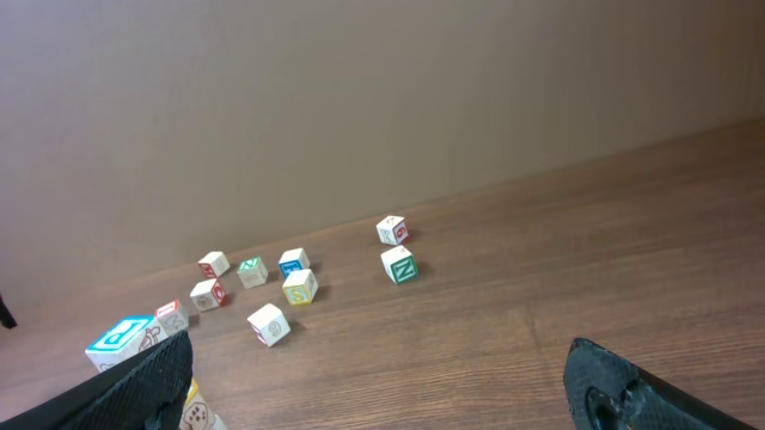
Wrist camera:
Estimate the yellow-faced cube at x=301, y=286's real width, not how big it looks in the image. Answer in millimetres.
The real-world width of the yellow-faced cube at x=301, y=286 is close to 40 mm.

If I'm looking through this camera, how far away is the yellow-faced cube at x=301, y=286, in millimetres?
In camera coordinates, the yellow-faced cube at x=301, y=286 has a depth of 464 mm.

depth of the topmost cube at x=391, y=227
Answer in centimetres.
In camera coordinates, the topmost cube at x=391, y=227 has a depth of 53.0 cm.

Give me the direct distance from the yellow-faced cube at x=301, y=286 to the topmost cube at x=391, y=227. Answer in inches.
The estimated distance from the topmost cube at x=391, y=227 to the yellow-faced cube at x=301, y=286 is 5.7 in.

